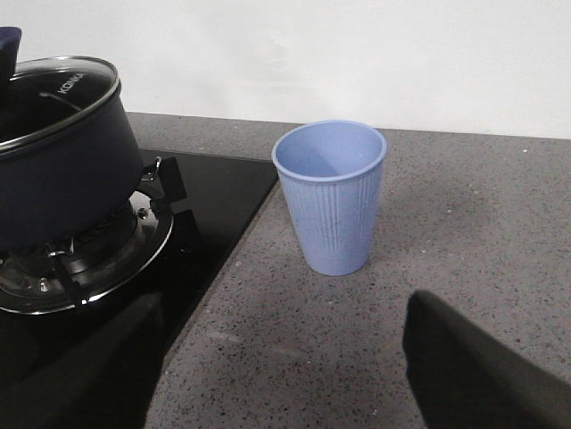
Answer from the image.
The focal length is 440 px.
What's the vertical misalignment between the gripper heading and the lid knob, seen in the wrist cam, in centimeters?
You need 7.4 cm up.
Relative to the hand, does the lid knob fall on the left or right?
It's left for the lid knob.
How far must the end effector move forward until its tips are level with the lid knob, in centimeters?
24.4 cm along the approach axis.
